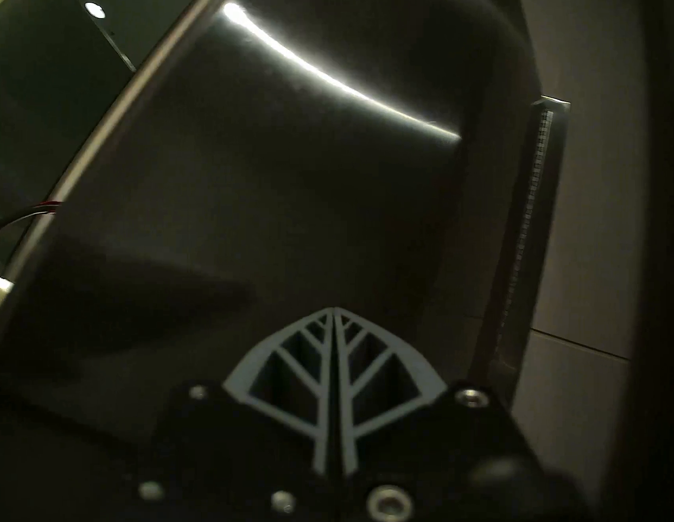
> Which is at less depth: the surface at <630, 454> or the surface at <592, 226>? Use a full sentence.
Between the surface at <630, 454> and the surface at <592, 226>, the one that comes first in depth is the surface at <630, 454>.
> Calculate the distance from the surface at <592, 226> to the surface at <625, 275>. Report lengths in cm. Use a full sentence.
The direct distance between the surface at <592, 226> and the surface at <625, 275> works out to 6.4 centimetres.
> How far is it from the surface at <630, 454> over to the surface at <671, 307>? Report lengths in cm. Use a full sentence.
As the crow flies, the surface at <630, 454> to the surface at <671, 307> is 15.9 centimetres.
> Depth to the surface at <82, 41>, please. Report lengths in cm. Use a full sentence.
The surface at <82, 41> has a depth from the camera of 60.6 centimetres.
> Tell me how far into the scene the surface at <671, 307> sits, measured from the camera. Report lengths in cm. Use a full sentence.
Looking through the camera, the surface at <671, 307> is about 37.0 centimetres away.
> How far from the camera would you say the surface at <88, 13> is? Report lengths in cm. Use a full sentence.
The camera depth at the surface at <88, 13> is 64.0 centimetres.
